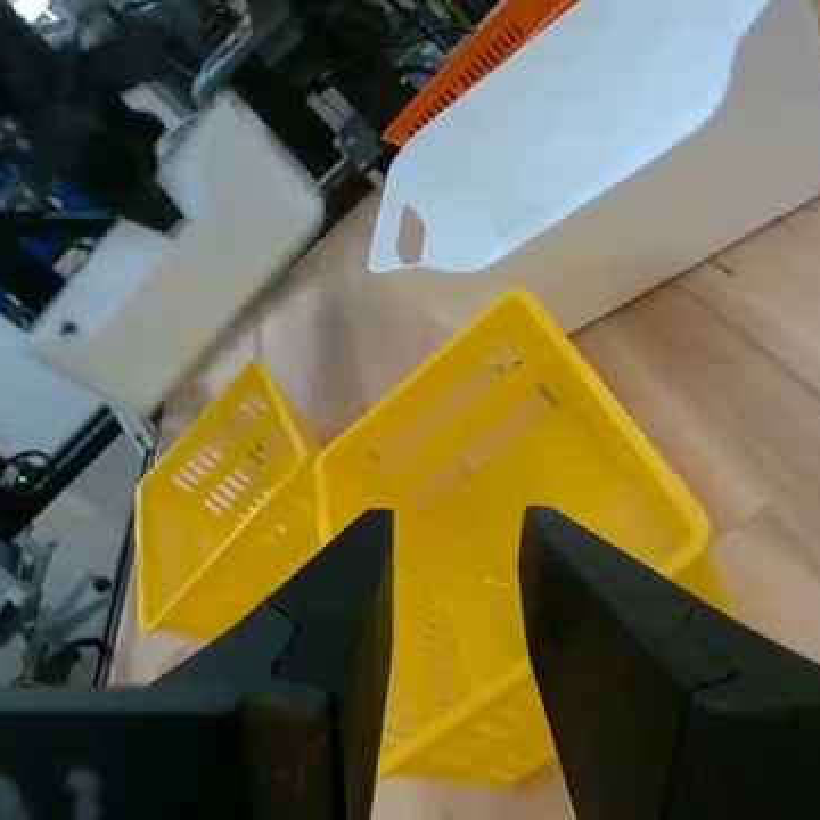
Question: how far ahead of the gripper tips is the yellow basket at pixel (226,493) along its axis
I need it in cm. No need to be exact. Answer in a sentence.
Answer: To be level with the yellow basket at pixel (226,493), the gripper must still advance 31 centimetres.

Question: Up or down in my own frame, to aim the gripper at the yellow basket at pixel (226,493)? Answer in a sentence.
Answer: To aim directly at the yellow basket at pixel (226,493), the end effector must shift, in its own frame, down.

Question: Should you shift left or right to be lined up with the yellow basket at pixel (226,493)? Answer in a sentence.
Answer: Compared with the jaws, the yellow basket at pixel (226,493) is off to the left.

